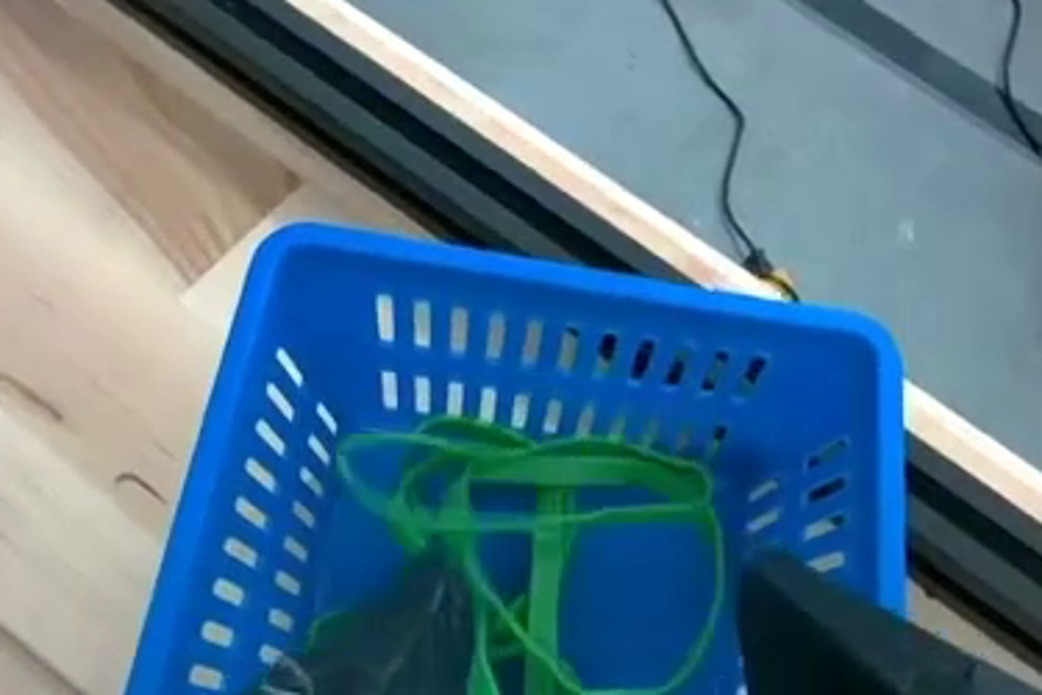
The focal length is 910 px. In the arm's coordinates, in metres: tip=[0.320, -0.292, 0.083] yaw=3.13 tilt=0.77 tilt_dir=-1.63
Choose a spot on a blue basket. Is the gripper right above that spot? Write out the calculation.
Blue basket: at (398, 332)
Where the gripper would land: (566, 681)
Offset right in the picture ≈ -0.034 m
Offset up in the picture ≈ 0.061 m
Picture right, in the arm's axes = (cos(yaw), sin(yaw)) = (cos(3.13), sin(3.13)) = (-1.000, 0.012)
Picture up, in the arm's axes = (-sin(yaw), cos(yaw)) = (-0.012, -1.000)
Move = offset right * picture right + offset up * picture up = -0.034 * (-1.000, 0.012) + 0.061 * (-0.012, -1.000) = (0.033, -0.061) m
Target = tip + move = (0.320, -0.292) + (0.033, -0.061) = (0.353, -0.353) m
Length of the move = sqrt(0.033^2 + (-0.061)^2) = 0.069 m
Lined up (within 0.02 m)? 0.069 >= 0.02, so no
